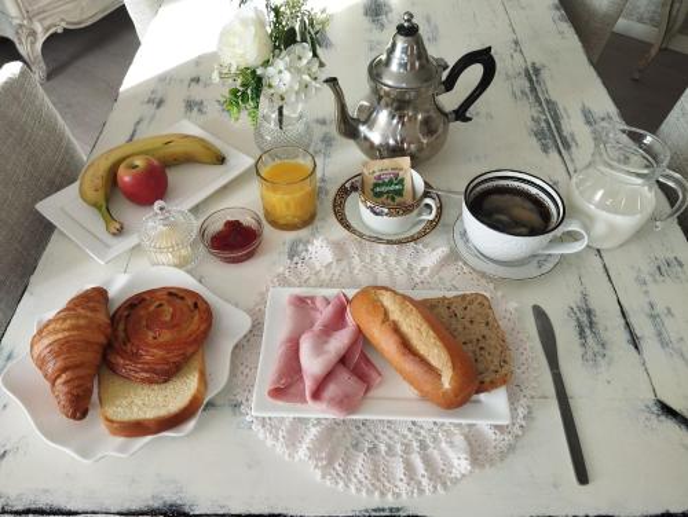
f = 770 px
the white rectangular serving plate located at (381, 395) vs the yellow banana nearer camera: the white rectangular serving plate
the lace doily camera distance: 76 centimetres
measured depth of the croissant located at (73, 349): 76 centimetres
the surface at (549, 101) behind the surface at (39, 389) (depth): 35 centimetres
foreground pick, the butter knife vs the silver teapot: the butter knife
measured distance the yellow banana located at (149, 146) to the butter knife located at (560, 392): 59 centimetres
